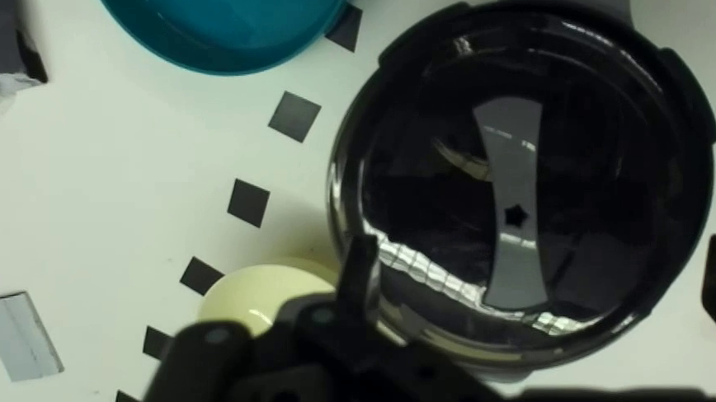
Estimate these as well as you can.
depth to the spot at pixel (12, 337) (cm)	36.3
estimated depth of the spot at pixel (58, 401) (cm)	37.4
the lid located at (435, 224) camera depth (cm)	18.1
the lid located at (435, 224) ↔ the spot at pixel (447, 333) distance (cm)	3.8
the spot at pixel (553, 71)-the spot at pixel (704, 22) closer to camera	spot at pixel (553, 71)
